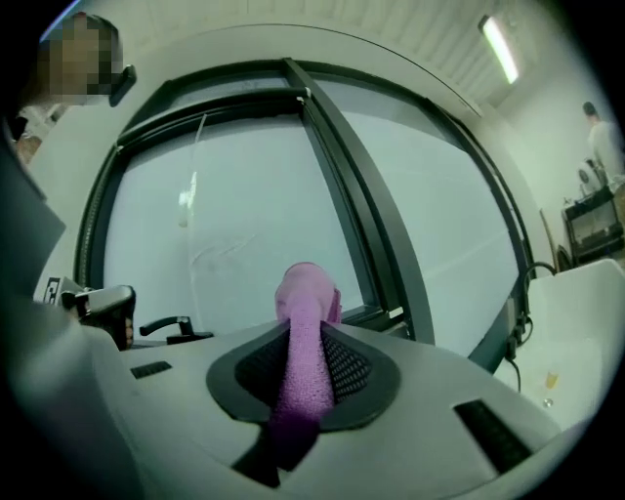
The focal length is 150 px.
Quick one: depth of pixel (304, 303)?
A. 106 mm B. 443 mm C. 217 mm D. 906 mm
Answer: A
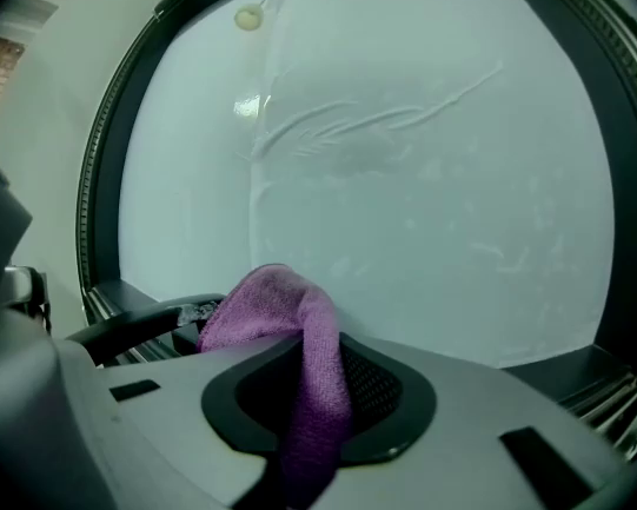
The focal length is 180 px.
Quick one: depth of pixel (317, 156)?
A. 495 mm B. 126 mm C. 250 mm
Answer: B
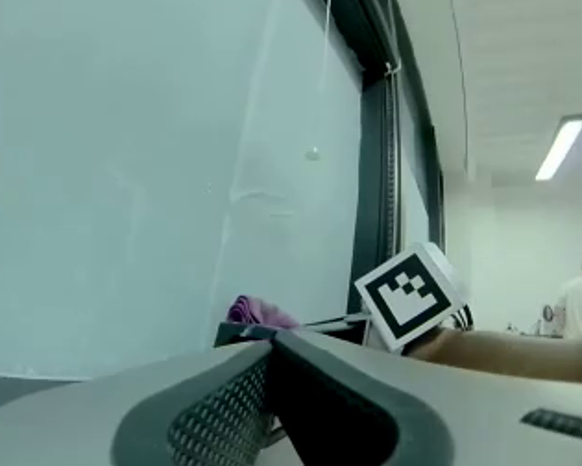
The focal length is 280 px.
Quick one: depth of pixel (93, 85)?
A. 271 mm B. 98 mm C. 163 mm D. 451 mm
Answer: C
